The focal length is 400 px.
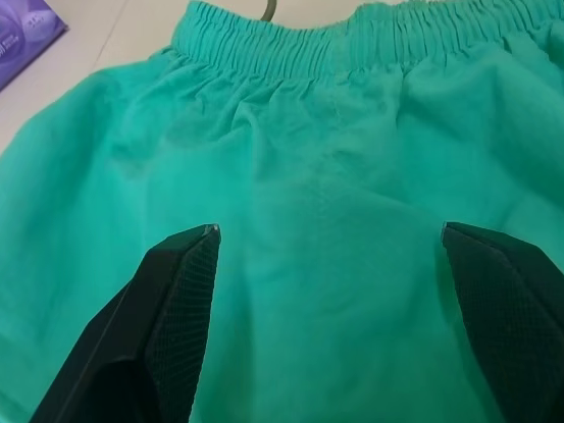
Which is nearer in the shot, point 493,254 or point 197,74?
point 493,254

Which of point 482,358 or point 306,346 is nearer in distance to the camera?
point 482,358

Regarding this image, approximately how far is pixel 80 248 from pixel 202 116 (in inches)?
2.68

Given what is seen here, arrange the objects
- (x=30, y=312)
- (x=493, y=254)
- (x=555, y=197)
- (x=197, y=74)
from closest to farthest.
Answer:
1. (x=493, y=254)
2. (x=555, y=197)
3. (x=30, y=312)
4. (x=197, y=74)

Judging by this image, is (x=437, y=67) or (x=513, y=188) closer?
(x=513, y=188)

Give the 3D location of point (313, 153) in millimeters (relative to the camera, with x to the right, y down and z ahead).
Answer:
(10, -19, 131)

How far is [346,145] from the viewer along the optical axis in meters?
0.126

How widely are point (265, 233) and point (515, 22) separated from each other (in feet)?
0.356

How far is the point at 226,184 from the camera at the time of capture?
0.140 meters

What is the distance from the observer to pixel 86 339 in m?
0.064

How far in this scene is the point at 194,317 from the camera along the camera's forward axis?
0.266ft

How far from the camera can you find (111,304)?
69 mm

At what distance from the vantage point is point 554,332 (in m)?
0.060

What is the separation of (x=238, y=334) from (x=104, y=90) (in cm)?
13.0

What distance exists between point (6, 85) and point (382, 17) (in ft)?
1.153

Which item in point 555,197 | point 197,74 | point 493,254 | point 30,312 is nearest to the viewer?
point 493,254

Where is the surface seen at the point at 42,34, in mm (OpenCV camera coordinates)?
(-217, -161, 368)

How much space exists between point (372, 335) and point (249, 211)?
0.054 meters

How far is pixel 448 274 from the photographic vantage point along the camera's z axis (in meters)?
0.098

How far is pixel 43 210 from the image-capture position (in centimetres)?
15.4

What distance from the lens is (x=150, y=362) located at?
2.45 inches

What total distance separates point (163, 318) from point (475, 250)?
0.063 m

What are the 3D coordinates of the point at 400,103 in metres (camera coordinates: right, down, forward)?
(0.039, -0.036, 0.131)
